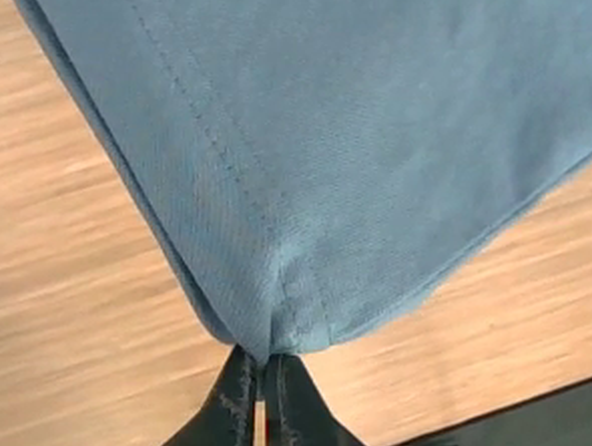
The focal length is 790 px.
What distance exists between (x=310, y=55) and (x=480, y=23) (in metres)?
0.06

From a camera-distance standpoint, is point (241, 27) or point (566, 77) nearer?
point (241, 27)

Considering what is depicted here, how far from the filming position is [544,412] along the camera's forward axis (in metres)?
0.44

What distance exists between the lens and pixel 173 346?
0.34 metres

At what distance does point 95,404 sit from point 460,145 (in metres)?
0.19

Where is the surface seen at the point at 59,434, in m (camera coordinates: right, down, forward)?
(-0.106, 0.095, 0.347)

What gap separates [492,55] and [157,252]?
5.63 inches

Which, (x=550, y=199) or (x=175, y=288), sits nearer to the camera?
(x=175, y=288)

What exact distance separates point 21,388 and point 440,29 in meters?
0.22

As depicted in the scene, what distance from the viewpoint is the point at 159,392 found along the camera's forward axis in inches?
13.76

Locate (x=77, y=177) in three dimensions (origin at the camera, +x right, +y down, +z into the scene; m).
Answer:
(-0.078, -0.016, 0.279)

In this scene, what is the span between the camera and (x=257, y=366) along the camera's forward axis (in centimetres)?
13.2

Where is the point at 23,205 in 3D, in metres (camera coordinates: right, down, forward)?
(-0.097, -0.006, 0.280)

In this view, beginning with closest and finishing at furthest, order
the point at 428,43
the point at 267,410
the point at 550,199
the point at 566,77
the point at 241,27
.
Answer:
the point at 267,410
the point at 241,27
the point at 428,43
the point at 566,77
the point at 550,199

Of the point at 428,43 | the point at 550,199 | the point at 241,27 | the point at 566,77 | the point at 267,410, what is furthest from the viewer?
the point at 550,199

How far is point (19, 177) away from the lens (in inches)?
10.74

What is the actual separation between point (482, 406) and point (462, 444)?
28 millimetres

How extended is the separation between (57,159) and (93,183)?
16 millimetres

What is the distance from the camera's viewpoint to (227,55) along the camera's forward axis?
245mm

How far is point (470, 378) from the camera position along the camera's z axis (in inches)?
15.92

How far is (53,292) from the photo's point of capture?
0.30 m

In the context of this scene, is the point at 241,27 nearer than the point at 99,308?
Yes

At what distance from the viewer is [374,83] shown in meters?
0.26
